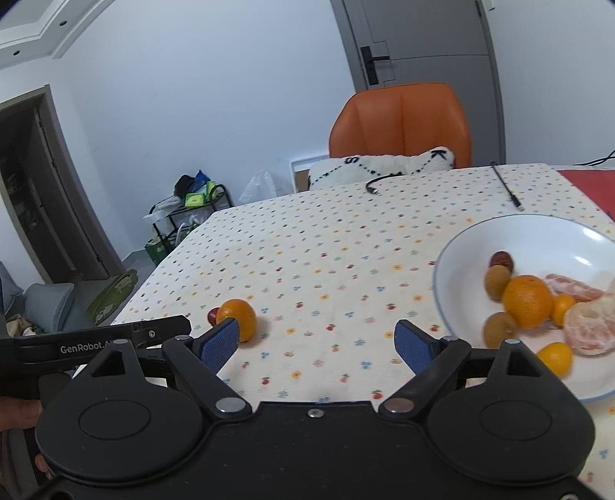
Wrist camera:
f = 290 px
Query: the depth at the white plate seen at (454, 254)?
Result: 231 millimetres
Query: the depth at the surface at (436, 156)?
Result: 722 millimetres
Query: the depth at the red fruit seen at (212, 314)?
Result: 270 millimetres
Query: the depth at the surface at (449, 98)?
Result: 694 millimetres
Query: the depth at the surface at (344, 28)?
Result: 1239 millimetres
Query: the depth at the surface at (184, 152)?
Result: 1829 millimetres
